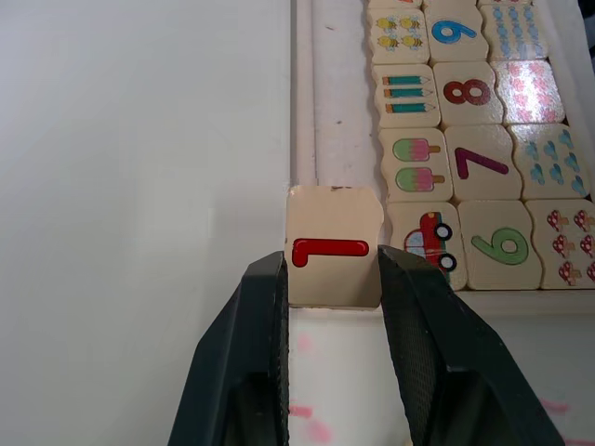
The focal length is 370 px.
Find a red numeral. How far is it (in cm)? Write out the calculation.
Position in the image: (304, 246)
Edges: (292, 253), (367, 253)
Apparent size = 367 - 292 = 75 px
Actual size ≈ 2.0 cm
Distance from the camera = focal length × actual size / apparent size = 370 × 2.0 / 75 = 9.9 cm
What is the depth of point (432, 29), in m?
0.179
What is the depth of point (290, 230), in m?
0.100
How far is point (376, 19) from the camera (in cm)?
18.3
